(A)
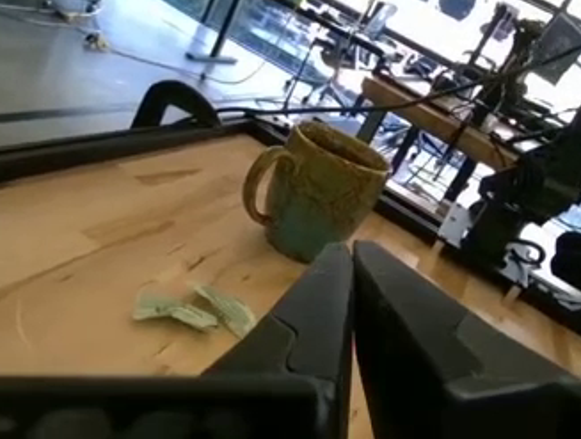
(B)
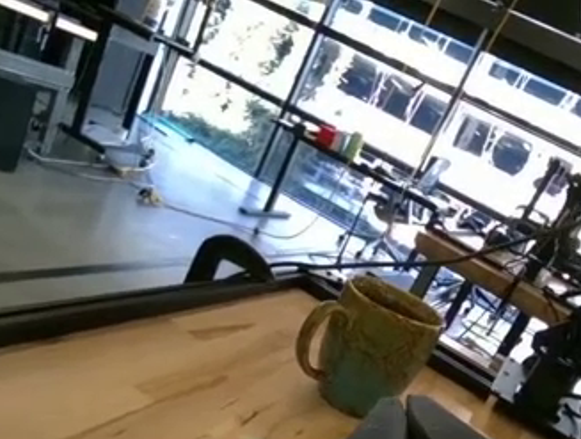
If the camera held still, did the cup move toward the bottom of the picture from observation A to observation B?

yes

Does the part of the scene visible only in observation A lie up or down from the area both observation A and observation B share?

down

